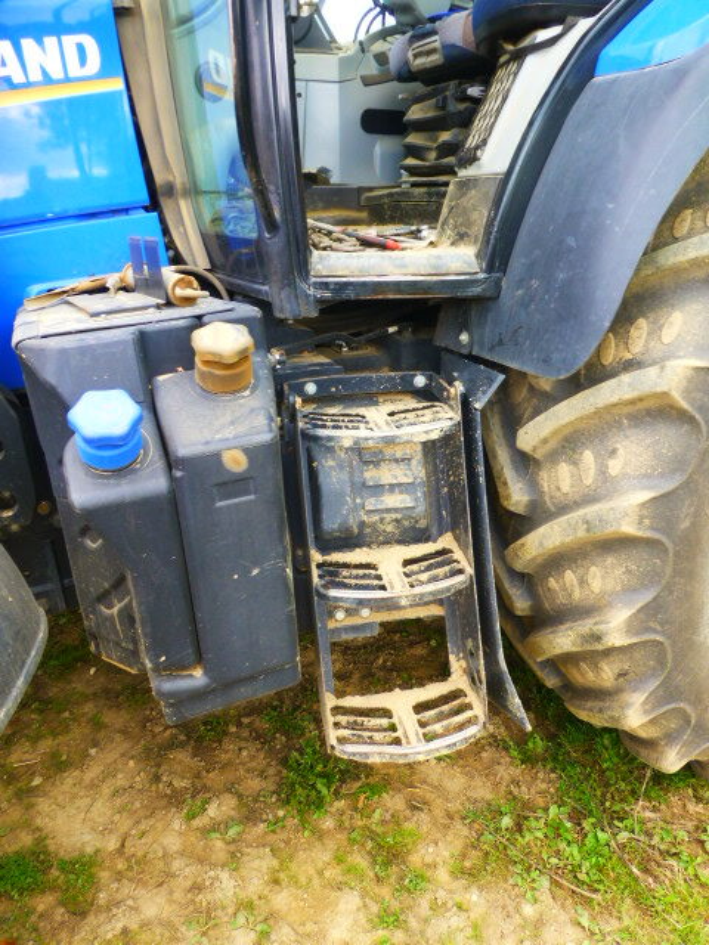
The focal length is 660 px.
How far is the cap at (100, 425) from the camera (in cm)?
106.0
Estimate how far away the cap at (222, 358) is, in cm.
116.5
